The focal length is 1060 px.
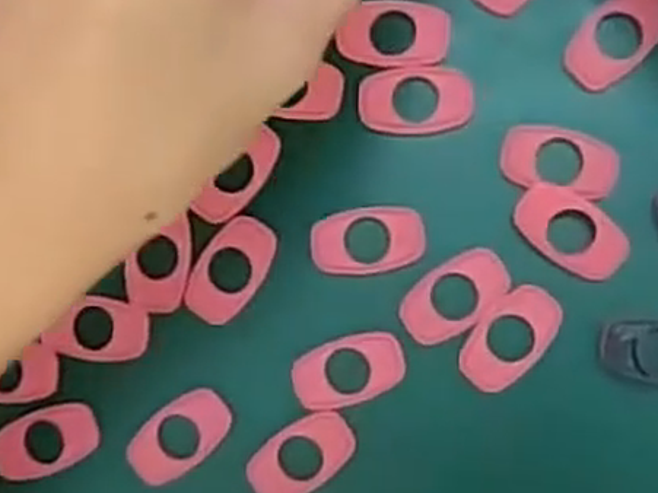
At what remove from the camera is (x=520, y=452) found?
1.292ft

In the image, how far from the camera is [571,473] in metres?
0.391

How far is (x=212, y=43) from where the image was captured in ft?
0.660

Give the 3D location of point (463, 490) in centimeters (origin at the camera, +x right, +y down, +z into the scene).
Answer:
(5.0, 9.1, 39.2)

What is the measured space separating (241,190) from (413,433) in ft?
0.429

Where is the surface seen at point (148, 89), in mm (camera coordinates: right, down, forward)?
(-34, -29, 197)

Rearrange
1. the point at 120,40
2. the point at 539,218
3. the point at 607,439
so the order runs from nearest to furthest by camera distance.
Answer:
the point at 120,40 < the point at 539,218 < the point at 607,439

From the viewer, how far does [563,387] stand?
0.393m

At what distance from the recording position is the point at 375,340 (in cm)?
30.6

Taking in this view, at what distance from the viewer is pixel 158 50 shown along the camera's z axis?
19.4cm

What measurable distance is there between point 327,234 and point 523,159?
60 millimetres

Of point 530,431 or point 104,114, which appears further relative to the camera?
point 530,431

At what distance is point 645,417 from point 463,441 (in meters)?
0.067

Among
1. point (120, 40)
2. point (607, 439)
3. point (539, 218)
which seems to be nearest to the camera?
point (120, 40)

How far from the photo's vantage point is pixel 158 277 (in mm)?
314

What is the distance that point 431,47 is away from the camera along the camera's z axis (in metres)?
0.305

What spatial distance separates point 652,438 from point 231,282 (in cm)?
17.6

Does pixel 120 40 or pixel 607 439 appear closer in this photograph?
pixel 120 40

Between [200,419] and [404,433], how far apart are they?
104mm

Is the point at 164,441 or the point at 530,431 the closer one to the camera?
the point at 164,441

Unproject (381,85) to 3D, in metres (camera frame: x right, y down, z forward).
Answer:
(0.015, -0.046, 0.303)

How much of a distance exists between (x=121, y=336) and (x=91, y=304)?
14 mm

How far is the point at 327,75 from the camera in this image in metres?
0.307
